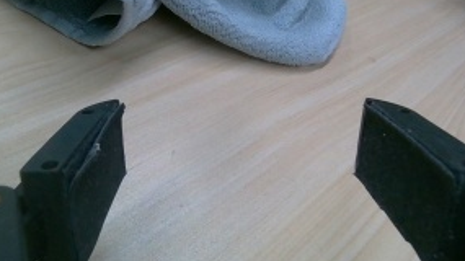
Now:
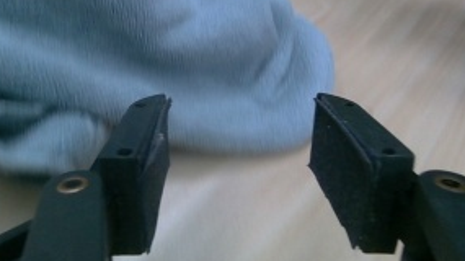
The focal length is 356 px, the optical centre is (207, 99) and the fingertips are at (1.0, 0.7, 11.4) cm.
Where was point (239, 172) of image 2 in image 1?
[254, 70]
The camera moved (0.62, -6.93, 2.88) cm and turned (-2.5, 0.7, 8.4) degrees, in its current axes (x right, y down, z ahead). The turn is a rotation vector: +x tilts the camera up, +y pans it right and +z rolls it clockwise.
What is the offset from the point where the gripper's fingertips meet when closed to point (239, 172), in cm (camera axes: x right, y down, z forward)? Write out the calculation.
Match in image 1: (254, 70)
Lens distortion: small
Without the rotation = (254, 70) rotated by (2.5, -0.7, -8.4) degrees = (244, 48)
Parallax in y = 48 - 172 = -124 px
Pixels from centre = 48 - 99 = -51 px
Depth = (focal length · move down - pixels from centre · move ahead) / parallax = (356 · (-6.93) - (-51) · 2.88) / (-124) = (-2467.08 - (-146.88)) / (-124) = -2320.2 / (-124) = 18.7 cm
Right of the camera = (x - centre x) · depth / focal length = (239 - 207) · 18.7 / 356 = 1.7 cm
Down from the camera = (y - centre y) · depth / focal length = (172 - 99) · 18.7 / 356 = 3.8 cm
Offset = (right, down, depth) - fingertips = (1.7, 3.8, 18.7) - (1.0, 0.7, 11.4) = (0.7, 3.1, 7.3) cm
Between the fingers? no
